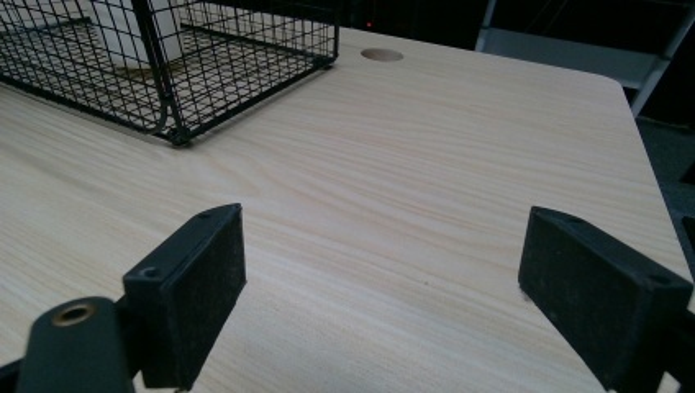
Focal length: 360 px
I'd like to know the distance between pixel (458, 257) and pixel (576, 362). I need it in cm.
Straight line: 6.0 cm.
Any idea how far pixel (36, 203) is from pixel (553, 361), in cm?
It comes to 25.2 cm.
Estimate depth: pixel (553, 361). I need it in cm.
13.4 cm.
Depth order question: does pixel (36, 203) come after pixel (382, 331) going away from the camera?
Yes
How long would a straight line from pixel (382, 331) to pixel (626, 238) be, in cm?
14.7 cm
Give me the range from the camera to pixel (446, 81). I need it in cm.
Close to 35.3 cm.
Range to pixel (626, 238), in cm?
Somewhere near 18.9 cm.
